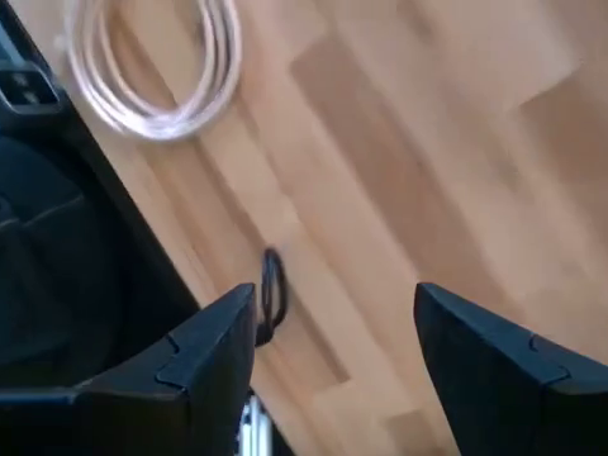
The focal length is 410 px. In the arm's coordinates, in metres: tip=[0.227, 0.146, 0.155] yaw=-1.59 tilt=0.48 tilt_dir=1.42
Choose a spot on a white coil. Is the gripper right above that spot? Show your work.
White coil: pixel (162, 63)
Where the gripper would land: (448, 188)
Offset right in the image ≈ -0.214 m
Offset up in the image ≈ 0.078 m
Image right, in the arm's axes = (cos(yaw), sin(yaw)) = (cos(-1.59), sin(-1.59)) = (-0.019, -1.000)
Image up, in the arm's axes = (-sin(yaw), cos(yaw)) = (1.000, -0.019)
Move = offset right × image right + offset up × image up = -0.214 × (-0.019, -1.000) + 0.078 × (1.000, -0.019) = (0.082, 0.213) m
Goal = tip + move = (0.227, 0.146) + (0.082, 0.213) = (0.309, 0.359) m
Distance to move = √(0.082² + 0.213²) = 0.228 m
Lined up (within 0.02 m)? 0.228 ≥ 0.02, so no
